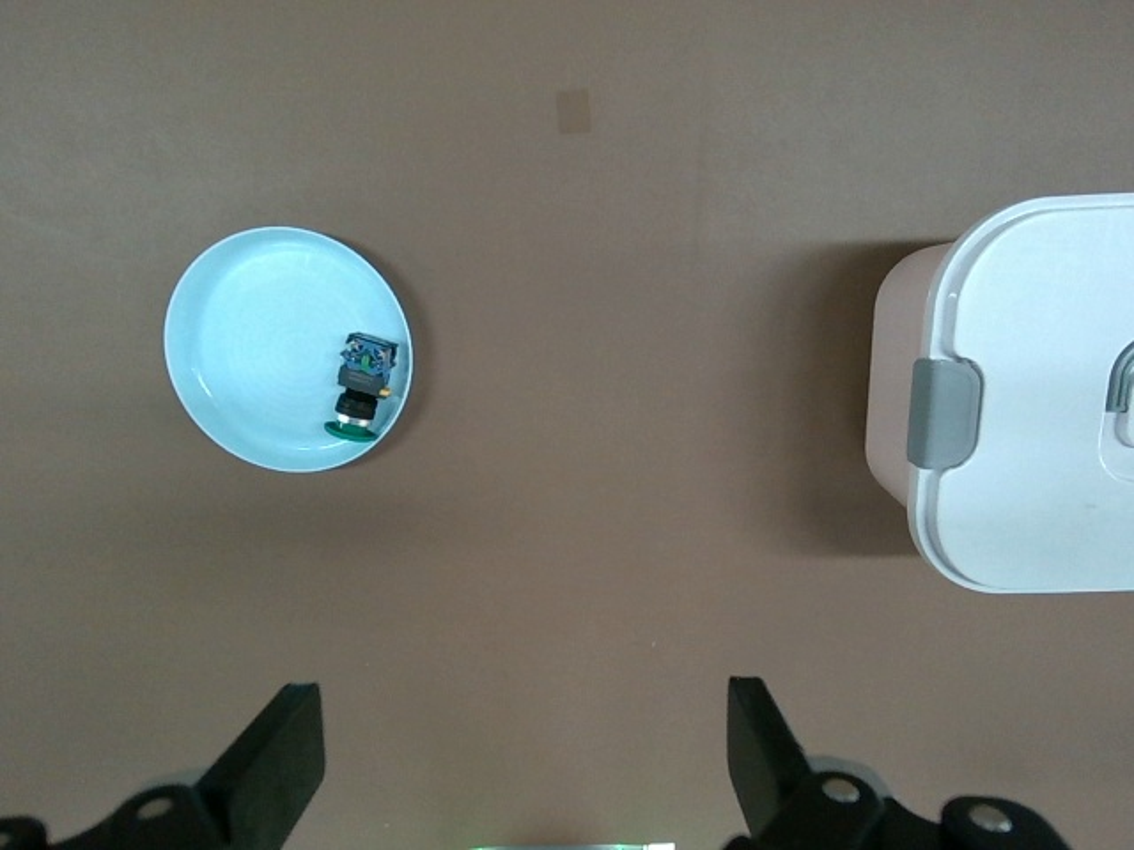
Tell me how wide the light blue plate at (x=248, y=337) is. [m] About 0.187 m.
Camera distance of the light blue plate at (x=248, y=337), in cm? About 52.4 cm.
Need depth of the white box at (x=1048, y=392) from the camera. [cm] About 39.0 cm.
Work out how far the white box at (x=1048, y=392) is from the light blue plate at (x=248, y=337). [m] About 0.540 m.
